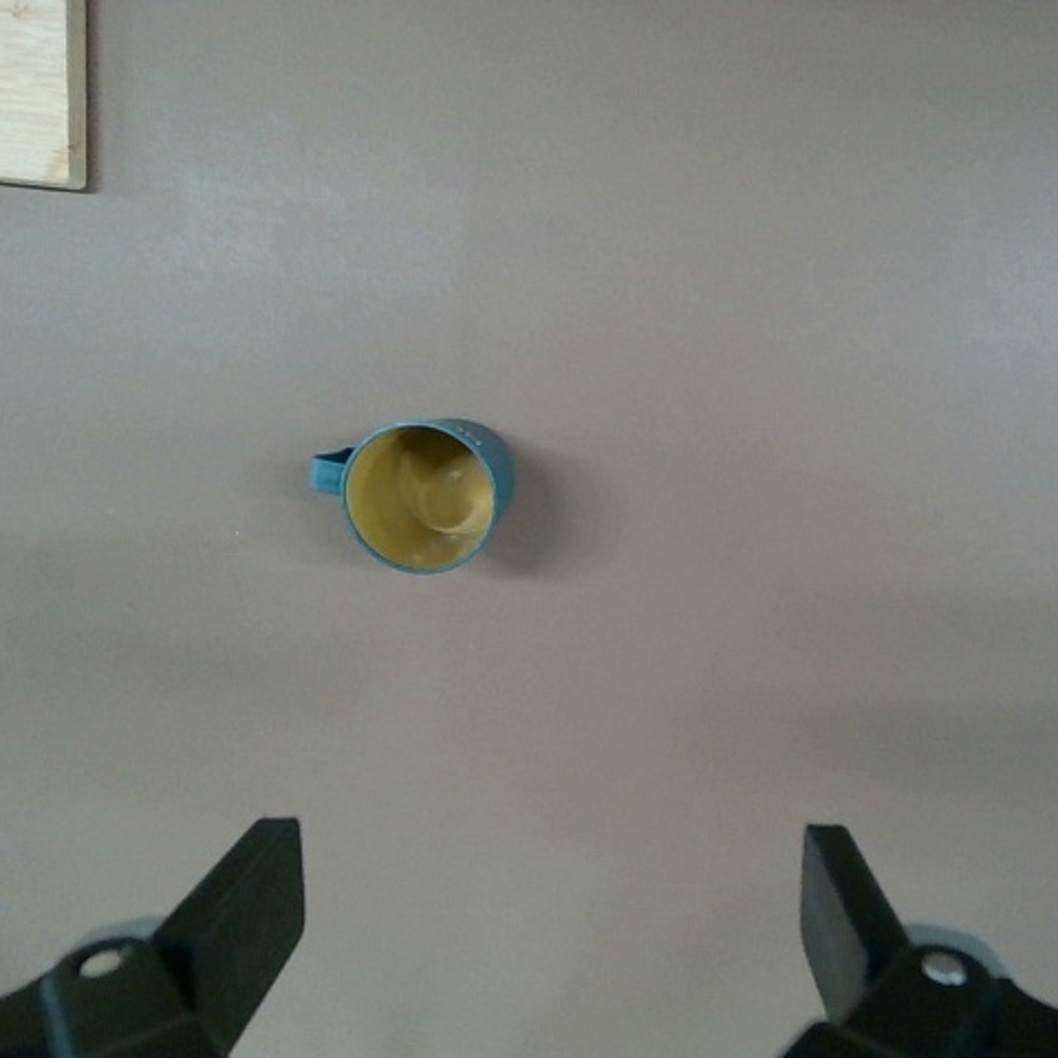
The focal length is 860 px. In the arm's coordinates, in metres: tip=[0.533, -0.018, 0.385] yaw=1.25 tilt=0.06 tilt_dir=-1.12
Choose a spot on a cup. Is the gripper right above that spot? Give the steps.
Cup: pixel (422, 486)
Where the gripper would land: (617, 532)
Offset right in the picture ≈ -0.123 m
Offset up in the picture ≈ 0.032 m
Picture right, in the arm's axes = (cos(yaw), sin(yaw)) = (cos(1.25), sin(1.25)) = (0.315, 0.949)
Picture up, in the arm's axes = (-sin(yaw), cos(yaw)) = (-0.949, 0.315)
Move = offset right × picture right + offset up × picture up = -0.123 × (0.315, 0.949) + 0.032 × (-0.949, 0.315) = (-0.069, -0.107) m
Goal = tip + move = (0.533, -0.018) + (-0.069, -0.107) = (0.464, -0.125) m
Distance to move = √((-0.069)² + (-0.107)²) = 0.127 m
Lined up (within 0.02 m)? 0.127 ≥ 0.02, so no
